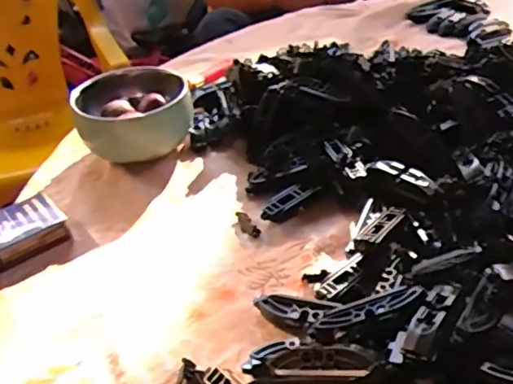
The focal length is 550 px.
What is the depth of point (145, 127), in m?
0.55
